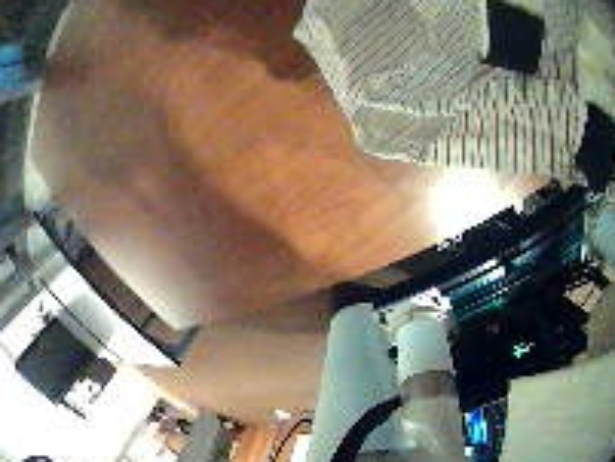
Does pixel (328, 136) appear closer to the camera than pixel (206, 365) in this picture? Return a boolean.
Answer:
true
Where along the depth axis is pixel (215, 136), counting from the camera? (in centimetres)
Answer:
24 centimeters
Which object, pixel (295, 365) or pixel (151, 298), has more distance to the camera?
Answer:
pixel (295, 365)
what is distance of pixel (286, 166) to the camera
(in centimetres)
Answer:
25 centimeters
Please tell me the depth of pixel (356, 197) as seen from the camera. (in centimetres)
Answer:
26 centimeters
